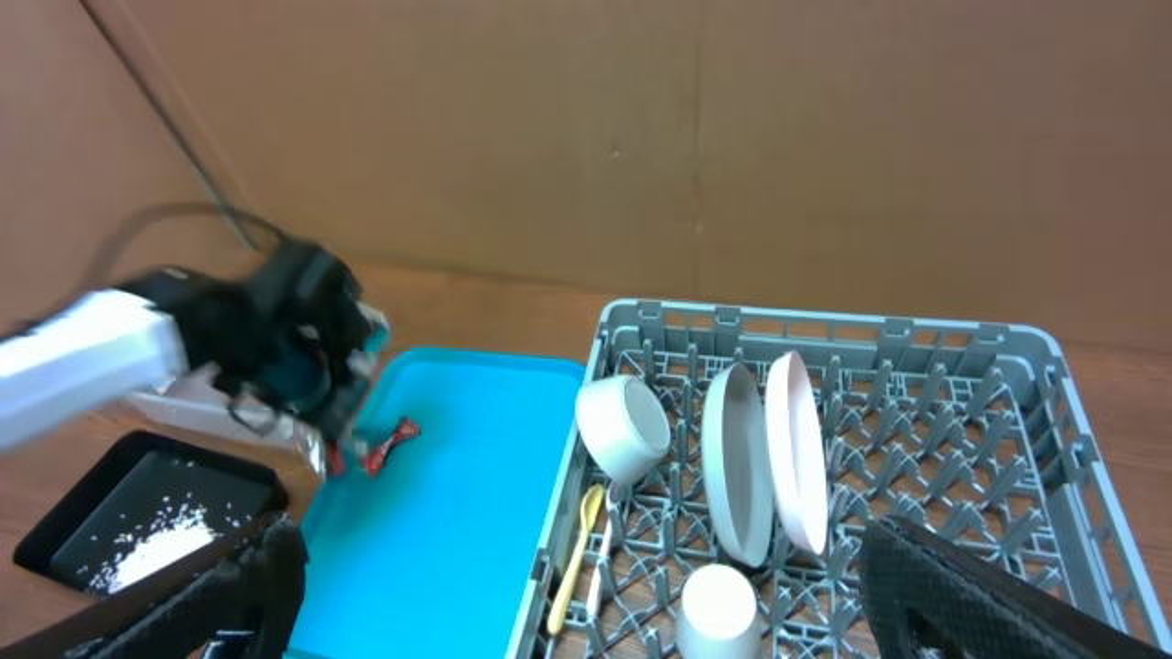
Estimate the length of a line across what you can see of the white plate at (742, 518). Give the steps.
Actual size ~ 16.9 cm
Edge pixels: (725, 369), (747, 564)
Apparent size = sqrt((747 - 725)**2 + (564 - 369)**2) = 196 px
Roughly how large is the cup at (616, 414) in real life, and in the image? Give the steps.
Actual size ~ 10.4 cm
Edge pixels: (595, 381), (649, 468)
Apparent size = sqrt((649 - 595)**2 + (468 - 381)**2) = 102 px
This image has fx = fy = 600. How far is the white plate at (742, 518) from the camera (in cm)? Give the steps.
Depth = focal length * actual size / apparent size = 600 * 16.9 / 196 = 51.7 cm
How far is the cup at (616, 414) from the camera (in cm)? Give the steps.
Depth = focal length * actual size / apparent size = 600 * 10.4 / 102 = 61.2 cm
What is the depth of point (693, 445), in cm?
69.5
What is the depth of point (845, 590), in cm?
55.3
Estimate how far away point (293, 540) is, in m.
0.093
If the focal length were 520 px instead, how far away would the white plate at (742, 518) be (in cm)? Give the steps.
Depth = focal length * actual size / apparent size = 520 * 16.9 / 196 = 44.8 cm
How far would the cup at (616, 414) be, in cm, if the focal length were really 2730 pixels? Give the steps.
Depth = focal length * actual size / apparent size = 2730 * 10.4 / 102 = 278.4 cm
